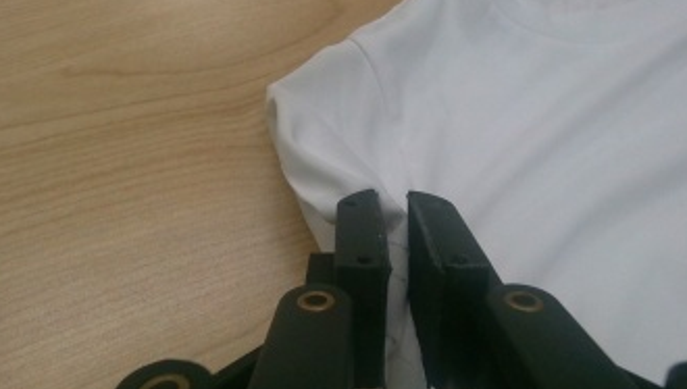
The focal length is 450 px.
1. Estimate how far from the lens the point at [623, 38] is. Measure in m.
~0.189 m
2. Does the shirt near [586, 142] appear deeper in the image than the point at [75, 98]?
yes
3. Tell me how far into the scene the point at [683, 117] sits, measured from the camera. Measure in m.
~0.179 m
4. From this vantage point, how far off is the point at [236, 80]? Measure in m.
~0.154 m
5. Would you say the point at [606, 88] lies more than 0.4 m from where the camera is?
no
